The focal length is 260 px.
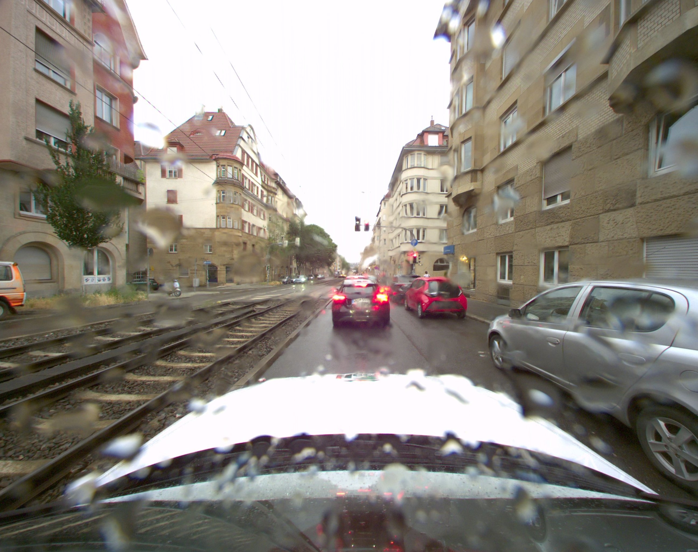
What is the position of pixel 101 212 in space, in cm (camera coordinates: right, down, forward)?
(-1275, -308, 1321)

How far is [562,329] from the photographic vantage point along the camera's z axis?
9.71ft

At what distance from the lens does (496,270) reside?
41.5ft

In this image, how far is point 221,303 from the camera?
14.3m

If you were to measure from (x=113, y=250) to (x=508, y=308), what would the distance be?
22971mm

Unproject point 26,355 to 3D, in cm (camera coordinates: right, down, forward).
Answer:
(-661, 162, 527)

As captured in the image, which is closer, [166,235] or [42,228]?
[42,228]

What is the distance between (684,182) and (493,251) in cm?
753

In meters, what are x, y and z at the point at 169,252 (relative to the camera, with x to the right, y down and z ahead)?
(-24.58, -2.89, 34.80)

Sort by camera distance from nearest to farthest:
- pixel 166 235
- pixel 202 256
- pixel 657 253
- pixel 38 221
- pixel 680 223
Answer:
pixel 680 223 < pixel 657 253 < pixel 38 221 < pixel 202 256 < pixel 166 235

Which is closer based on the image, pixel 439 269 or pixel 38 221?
pixel 38 221

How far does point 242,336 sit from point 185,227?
112 ft

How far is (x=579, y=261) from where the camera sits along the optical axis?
26.0ft

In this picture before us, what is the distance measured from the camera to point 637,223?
6299mm

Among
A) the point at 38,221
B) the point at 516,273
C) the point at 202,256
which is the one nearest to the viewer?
the point at 516,273

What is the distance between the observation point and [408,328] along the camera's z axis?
7.59m

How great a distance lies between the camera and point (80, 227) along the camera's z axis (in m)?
11.8

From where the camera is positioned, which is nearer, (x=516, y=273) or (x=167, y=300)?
(x=516, y=273)

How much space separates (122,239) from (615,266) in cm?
2566

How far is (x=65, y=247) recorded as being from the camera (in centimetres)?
1459

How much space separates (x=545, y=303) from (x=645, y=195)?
5580 millimetres

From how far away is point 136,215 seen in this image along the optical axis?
36.6m

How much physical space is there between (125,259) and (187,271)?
17.4 m
